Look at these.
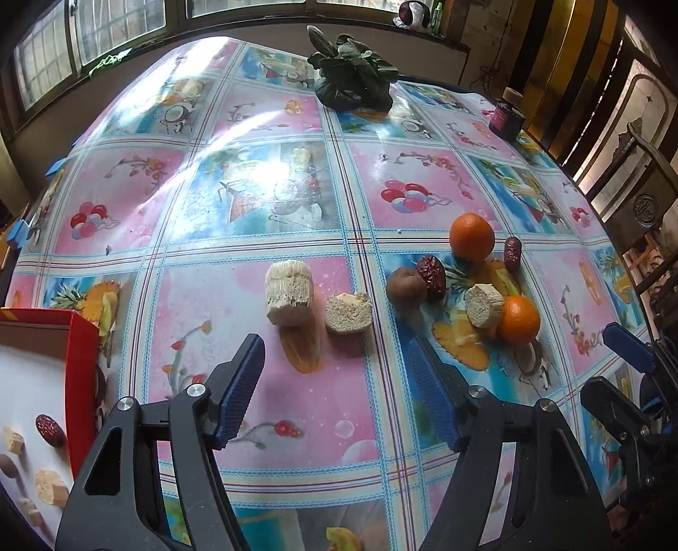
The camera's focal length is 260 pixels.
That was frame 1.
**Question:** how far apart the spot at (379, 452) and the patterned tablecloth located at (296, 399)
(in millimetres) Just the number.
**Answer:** 51

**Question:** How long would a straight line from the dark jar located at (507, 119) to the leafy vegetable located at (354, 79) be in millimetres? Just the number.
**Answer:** 261

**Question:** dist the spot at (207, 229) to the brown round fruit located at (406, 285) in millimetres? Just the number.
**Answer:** 142

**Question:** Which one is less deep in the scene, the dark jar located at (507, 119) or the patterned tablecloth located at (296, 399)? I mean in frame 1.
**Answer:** patterned tablecloth

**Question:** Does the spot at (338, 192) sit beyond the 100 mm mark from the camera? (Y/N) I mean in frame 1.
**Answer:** Y

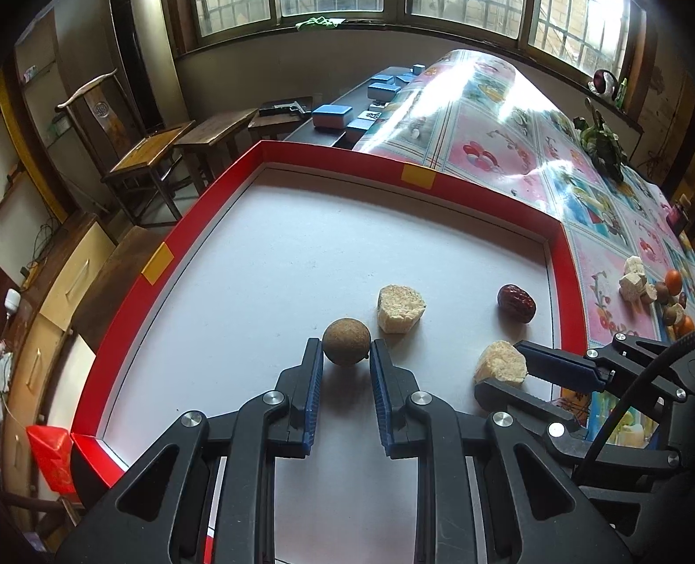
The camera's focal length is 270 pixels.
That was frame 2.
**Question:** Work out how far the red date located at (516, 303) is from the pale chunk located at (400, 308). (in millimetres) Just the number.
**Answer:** 74

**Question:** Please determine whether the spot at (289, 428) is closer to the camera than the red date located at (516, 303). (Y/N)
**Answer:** Y

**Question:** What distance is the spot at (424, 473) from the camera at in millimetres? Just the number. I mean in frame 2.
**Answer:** 56

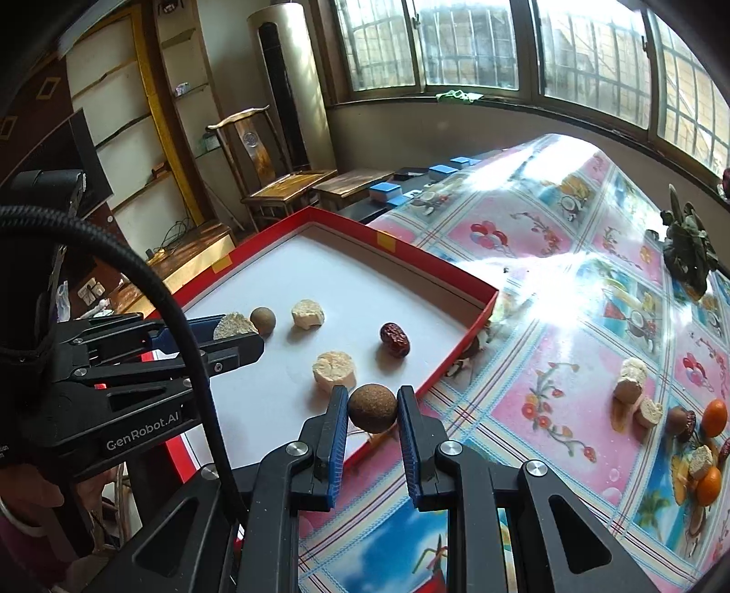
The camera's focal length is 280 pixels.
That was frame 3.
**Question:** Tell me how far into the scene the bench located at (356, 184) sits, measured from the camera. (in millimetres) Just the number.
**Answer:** 1242

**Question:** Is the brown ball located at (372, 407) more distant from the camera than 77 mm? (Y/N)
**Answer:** Y

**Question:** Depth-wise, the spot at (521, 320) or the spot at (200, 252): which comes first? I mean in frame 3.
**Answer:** spot at (521, 320)

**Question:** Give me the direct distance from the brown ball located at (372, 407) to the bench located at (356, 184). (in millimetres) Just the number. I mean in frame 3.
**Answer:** 1334

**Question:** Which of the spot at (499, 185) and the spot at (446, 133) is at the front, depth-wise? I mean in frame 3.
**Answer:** spot at (499, 185)

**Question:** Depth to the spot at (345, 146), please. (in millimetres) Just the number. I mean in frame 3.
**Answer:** 1690

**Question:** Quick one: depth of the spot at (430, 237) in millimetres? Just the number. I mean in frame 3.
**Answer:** 306

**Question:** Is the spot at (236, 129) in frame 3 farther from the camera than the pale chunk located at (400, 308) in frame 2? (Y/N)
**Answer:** Y

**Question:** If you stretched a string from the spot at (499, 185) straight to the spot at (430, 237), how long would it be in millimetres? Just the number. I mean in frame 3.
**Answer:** 142

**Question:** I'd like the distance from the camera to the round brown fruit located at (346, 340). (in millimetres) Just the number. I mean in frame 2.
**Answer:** 112

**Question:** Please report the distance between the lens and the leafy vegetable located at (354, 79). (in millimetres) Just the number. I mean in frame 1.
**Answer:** 279

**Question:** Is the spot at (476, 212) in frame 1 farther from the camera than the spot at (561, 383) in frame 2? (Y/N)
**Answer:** Y

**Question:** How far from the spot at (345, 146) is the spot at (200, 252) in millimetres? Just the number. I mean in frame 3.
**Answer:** 1204

